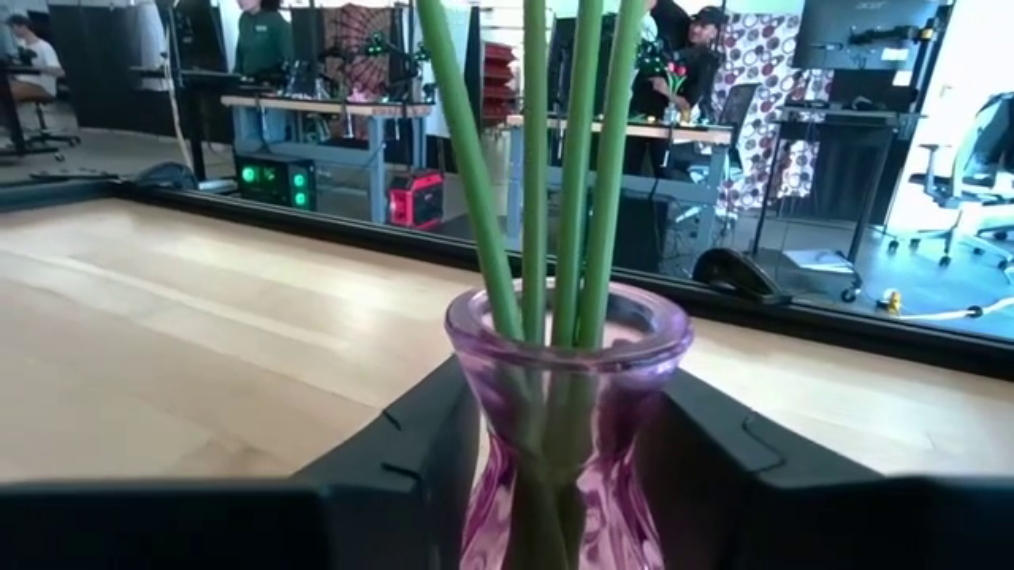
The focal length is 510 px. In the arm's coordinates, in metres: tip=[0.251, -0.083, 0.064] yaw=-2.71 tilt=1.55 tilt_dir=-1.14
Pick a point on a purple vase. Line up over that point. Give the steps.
Purple vase: at (561, 459)
Spot straight below the gripper: (554, 366)
Gap right in the picture ≈ -0.001 m
Gap up in the picture ≈ -0.028 m
Picture right, in the arm's axes = (cos(yaw), sin(yaw)) = (cos(-2.71), sin(-2.71)) = (-0.908, -0.418)
Picture up, in the arm's axes = (-sin(yaw), cos(yaw)) = (0.418, -0.908)
Move = gap right × picture right + gap up × picture up = -0.001 × (-0.908, -0.418) + (-0.028) × (0.418, -0.908) = (-0.011, 0.026) m
New position = tip + move = (0.251, -0.083) + (-0.011, 0.026) = (0.240, -0.057) m
Length of the move = √((-0.011)² + 0.026²) = 0.028 m
Lined up to begin with (within 0.02 m)? 0.028 ≥ 0.02, so no
